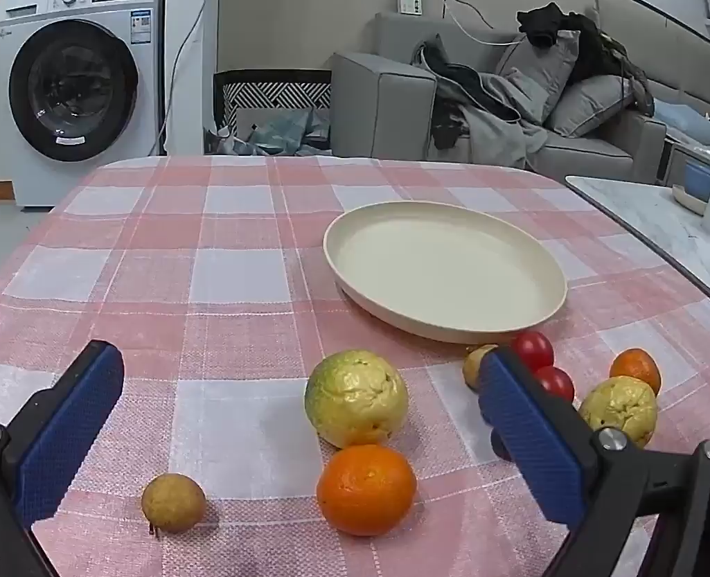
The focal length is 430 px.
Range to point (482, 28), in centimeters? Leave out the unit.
172.7

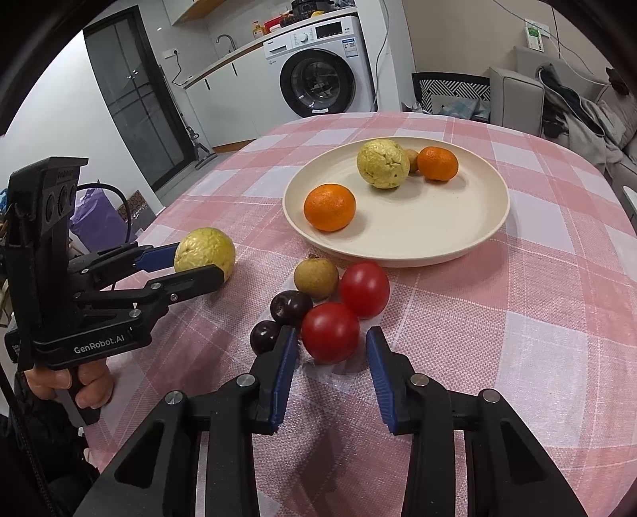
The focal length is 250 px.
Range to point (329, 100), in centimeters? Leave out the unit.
117.5

